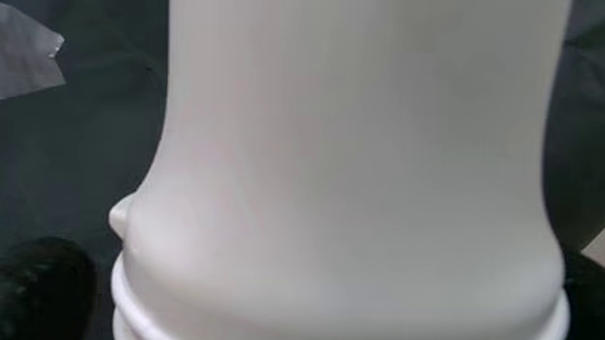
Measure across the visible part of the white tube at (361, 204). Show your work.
Physical size ~ 4.9 cm
Opposite edges: (140, 191), (543, 216)
Size in the image = sqrt((543 - 140)**2 + (216 - 191)**2) = 404 px
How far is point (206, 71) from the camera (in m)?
0.061
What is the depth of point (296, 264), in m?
0.057
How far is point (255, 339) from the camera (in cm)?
5.8
